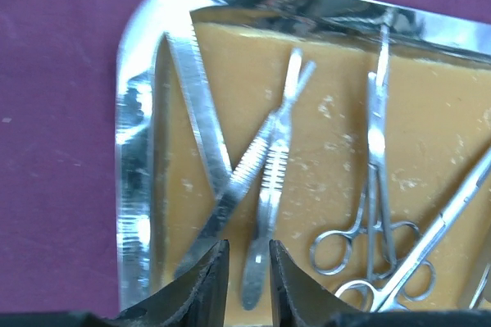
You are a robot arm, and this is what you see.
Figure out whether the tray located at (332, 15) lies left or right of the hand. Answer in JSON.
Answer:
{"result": "right"}
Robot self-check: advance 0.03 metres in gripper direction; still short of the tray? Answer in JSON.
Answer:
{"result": true}
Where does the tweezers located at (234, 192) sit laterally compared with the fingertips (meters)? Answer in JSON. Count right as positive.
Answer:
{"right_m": -0.008}
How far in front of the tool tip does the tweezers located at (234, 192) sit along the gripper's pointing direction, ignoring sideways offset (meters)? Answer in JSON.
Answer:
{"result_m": 0.022}
